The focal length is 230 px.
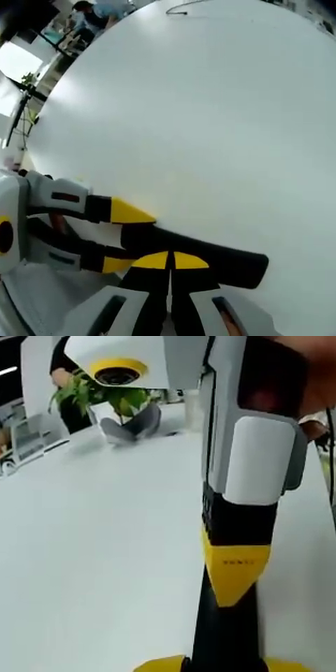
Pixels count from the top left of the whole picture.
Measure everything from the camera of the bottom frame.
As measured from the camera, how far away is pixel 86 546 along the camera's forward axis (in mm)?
233

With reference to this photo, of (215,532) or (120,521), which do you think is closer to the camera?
(215,532)

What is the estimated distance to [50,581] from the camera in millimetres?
197

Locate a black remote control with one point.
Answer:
(222, 639)

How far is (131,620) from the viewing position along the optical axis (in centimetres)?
14.6

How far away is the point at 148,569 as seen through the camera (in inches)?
7.40

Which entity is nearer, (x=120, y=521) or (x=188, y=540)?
(x=188, y=540)

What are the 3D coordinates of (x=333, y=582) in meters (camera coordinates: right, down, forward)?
(0.128, 0.059, 0.135)

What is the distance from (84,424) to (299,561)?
147.9 cm

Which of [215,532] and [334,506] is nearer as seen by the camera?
[215,532]

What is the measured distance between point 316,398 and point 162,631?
0.166 metres

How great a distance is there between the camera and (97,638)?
0.450 feet

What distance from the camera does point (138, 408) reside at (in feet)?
2.011

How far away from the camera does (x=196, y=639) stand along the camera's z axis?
107 mm

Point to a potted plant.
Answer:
[103,392]

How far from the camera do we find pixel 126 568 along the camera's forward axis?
0.635 ft

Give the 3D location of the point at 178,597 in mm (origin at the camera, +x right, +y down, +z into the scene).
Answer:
(6, 68, 157)

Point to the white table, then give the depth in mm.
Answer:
[55,580], 197 mm

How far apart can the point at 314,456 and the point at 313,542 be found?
287mm

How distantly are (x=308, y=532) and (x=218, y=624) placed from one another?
0.477ft
